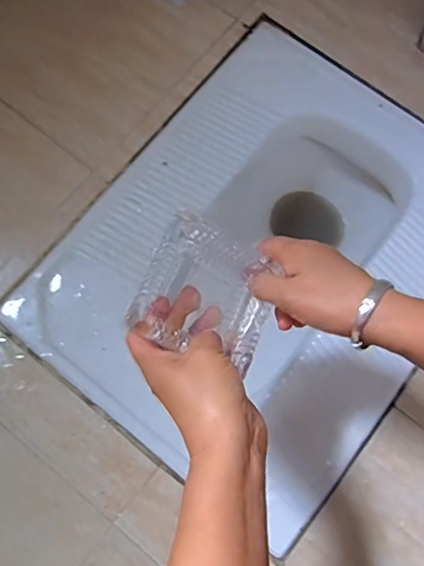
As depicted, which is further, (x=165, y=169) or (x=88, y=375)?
(x=165, y=169)

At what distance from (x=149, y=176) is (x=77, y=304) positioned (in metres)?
0.189

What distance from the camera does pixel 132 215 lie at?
2.216 ft

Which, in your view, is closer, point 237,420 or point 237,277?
point 237,420

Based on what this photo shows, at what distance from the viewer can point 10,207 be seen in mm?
667

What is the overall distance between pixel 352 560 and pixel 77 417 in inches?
13.36

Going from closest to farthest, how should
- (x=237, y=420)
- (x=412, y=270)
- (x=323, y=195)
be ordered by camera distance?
(x=237, y=420)
(x=412, y=270)
(x=323, y=195)

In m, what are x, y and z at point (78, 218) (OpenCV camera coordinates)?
(-0.171, -0.083, 0.675)

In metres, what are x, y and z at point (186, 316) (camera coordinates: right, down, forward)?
(-0.020, 0.027, 0.423)

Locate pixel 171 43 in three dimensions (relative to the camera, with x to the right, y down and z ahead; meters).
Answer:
(-0.056, -0.327, 0.731)

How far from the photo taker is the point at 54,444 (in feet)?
1.937

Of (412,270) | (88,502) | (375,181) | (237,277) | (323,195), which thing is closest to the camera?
(237,277)

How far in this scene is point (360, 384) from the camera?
0.624 metres

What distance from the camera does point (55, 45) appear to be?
0.729 m

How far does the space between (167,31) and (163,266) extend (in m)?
0.453

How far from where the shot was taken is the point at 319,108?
0.707 metres

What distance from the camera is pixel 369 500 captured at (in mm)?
588

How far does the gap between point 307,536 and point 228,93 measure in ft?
1.828

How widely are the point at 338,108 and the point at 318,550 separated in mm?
539

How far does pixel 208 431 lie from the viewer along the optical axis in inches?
12.97

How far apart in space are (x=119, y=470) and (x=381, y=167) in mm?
516

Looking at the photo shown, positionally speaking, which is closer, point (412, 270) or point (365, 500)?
point (365, 500)

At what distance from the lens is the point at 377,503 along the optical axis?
0.586 meters
